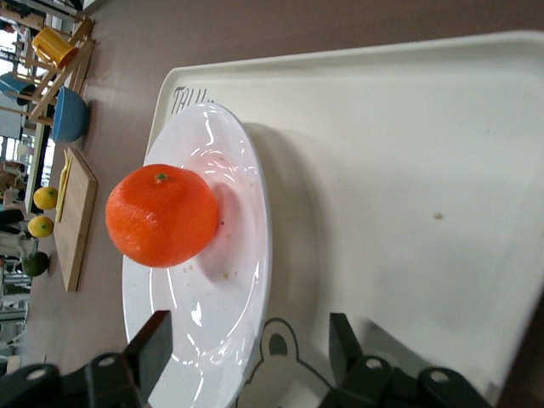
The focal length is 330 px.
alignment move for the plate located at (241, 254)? 1.0 centimetres left, 2.1 centimetres up
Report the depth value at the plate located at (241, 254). 21.9 centimetres
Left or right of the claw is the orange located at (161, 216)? Left
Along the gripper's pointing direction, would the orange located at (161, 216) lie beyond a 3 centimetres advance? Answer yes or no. Yes
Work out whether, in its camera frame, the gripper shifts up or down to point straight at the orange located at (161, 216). Up
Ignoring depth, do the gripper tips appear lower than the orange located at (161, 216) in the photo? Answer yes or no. Yes
